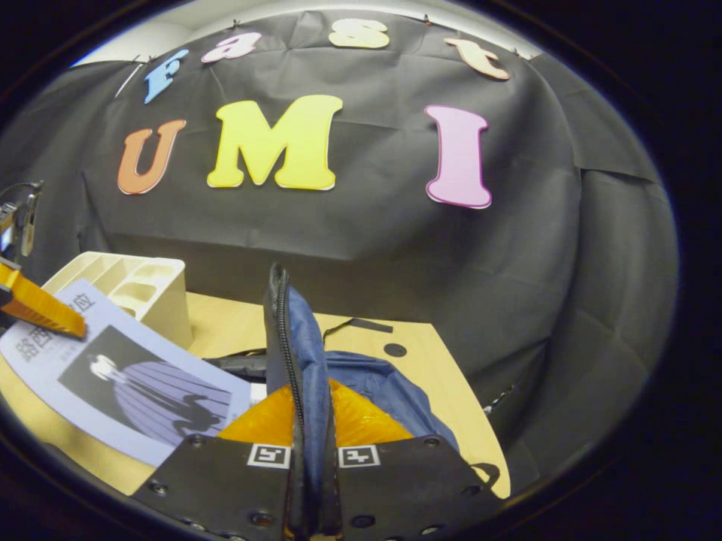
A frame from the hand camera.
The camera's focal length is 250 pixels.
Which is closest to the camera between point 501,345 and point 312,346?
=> point 312,346
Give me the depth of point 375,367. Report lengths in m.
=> 0.383
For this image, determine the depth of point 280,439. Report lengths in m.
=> 0.068
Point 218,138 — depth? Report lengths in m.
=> 0.515
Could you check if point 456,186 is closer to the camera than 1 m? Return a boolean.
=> True
